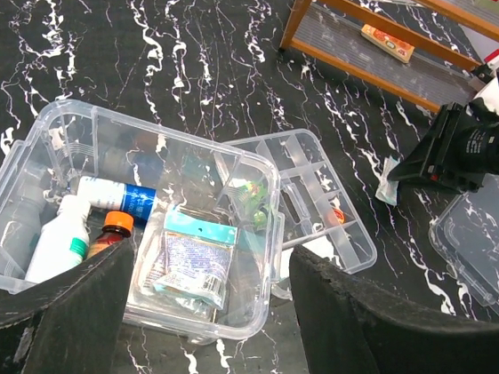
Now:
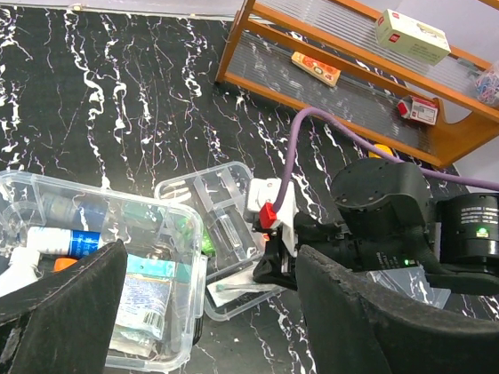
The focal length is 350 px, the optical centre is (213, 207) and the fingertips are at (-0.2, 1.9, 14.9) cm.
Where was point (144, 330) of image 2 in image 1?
[203, 296]
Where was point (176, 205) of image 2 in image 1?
[249, 154]
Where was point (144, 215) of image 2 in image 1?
[202, 178]
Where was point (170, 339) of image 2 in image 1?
[233, 309]
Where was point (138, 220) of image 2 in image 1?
[195, 183]
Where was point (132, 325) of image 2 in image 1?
[190, 290]
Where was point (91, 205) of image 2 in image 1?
[146, 159]
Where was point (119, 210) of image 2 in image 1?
[175, 171]
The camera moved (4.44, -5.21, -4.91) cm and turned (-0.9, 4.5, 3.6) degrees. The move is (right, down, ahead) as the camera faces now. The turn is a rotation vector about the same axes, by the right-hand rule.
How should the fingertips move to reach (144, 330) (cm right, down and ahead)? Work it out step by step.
Same point in image 1: (203, 296)
Lens distortion: small
Without the rotation = (203, 296) rotated by (0.9, -4.5, -3.6) degrees = (181, 292)
Shift in y = 292 - 330 = -38 px
Pixels from centre = 292 - 207 = 85 px
Depth = (focal length × move down - pixels from centre × move ahead) / shift = (350 × (-5.21) - 85 × (-4.91)) / (-38) = (-1823.5 - (-417.35)) / (-38) = -1406.15 / (-38) = 37.0 cm
Right of the camera = (x - centre x) × depth / focal length = (144 - 213) × 37.0 / 350 = -7.3 cm
Down from the camera = (y - centre y) × depth / focal length = (330 - 207) × 37.0 / 350 = 13.0 cm
From the fingertips = (right, down, depth) - fingertips = (-7.3, 13.0, 37.0) - (-0.2, 1.9, 14.9) = (-7.1, 11.1, 22.1) cm
Is that point where the fingertips would close? no
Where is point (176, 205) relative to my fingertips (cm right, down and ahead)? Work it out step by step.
Same point in image 1: (249, 154)
Lens distortion: small
Without the rotation = (249, 154) rotated by (0.9, -4.5, -3.6) degrees = (218, 147)
Shift in y = 147 - 205 = -58 px
Pixels from centre = 147 - 207 = -60 px
Depth = (focal length × move down - pixels from centre × move ahead) / shift = (350 × (-5.21) - (-60) × (-4.91)) / (-58) = (-1823.5 - 294.6) / (-58) = -2118.1 / (-58) = 36.5 cm
Right of the camera = (x - centre x) × depth / focal length = (176 - 213) × 36.5 / 350 = -3.9 cm
Down from the camera = (y - centre y) × depth / focal length = (205 - 207) × 36.5 / 350 = -0.2 cm
From the fingertips = (right, down, depth) - fingertips = (-3.9, -0.2, 36.5) - (-0.2, 1.9, 14.9) = (-3.7, -2.1, 21.6) cm
Is that point where the fingertips would close? no
